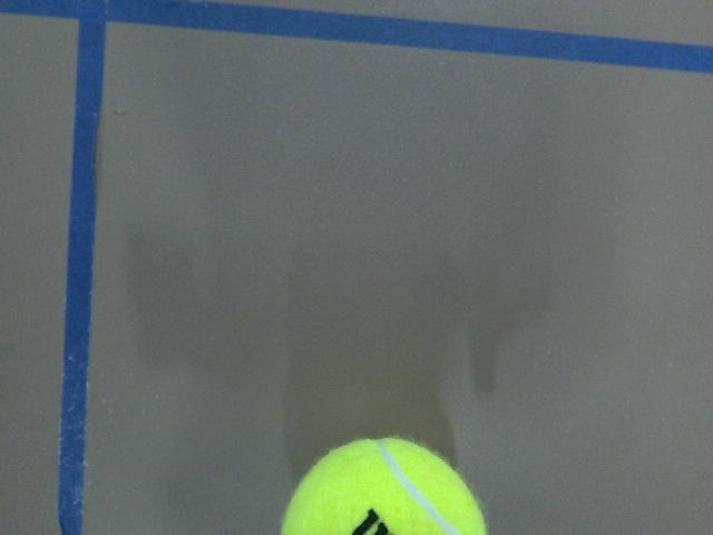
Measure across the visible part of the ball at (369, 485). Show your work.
Actual span ~ 5.8 cm
Edge pixels: (298, 485), (467, 485)
Span in pixels = 467 - 298 = 169 px
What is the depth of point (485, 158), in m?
0.20
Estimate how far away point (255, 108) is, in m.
0.20
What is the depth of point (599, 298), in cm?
20.5
